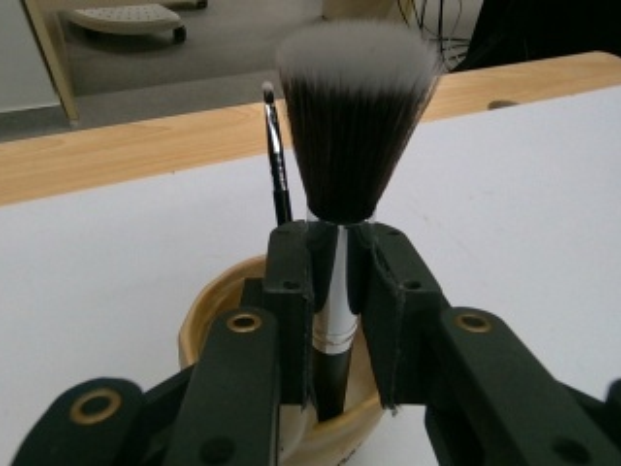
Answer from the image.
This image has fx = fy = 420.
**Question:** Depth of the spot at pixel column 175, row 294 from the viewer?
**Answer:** 23.2 cm

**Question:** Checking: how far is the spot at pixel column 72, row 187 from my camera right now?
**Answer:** 30.0 cm

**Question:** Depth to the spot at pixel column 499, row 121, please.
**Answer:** 38.9 cm

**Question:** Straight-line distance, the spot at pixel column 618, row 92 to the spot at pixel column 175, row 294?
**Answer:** 48.9 cm

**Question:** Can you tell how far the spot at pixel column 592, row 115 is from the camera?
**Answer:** 41.4 cm

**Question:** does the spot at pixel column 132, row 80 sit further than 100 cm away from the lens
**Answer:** yes

